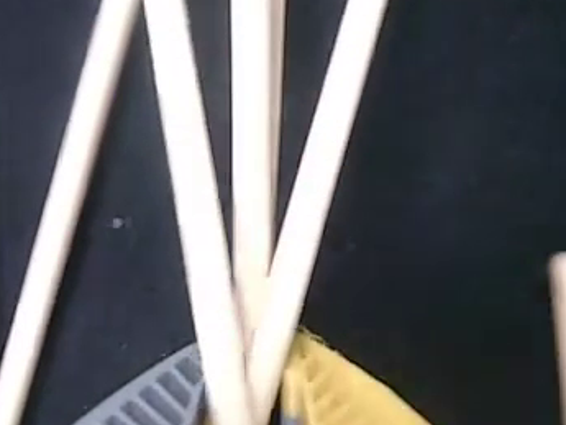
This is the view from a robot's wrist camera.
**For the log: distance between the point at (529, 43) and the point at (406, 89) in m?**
0.022 meters

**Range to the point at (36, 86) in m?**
0.130 meters

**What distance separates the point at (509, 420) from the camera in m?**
0.138 meters

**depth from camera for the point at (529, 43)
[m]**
0.130 meters

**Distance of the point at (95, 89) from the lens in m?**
0.131 meters

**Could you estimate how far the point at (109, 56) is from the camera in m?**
0.130 meters

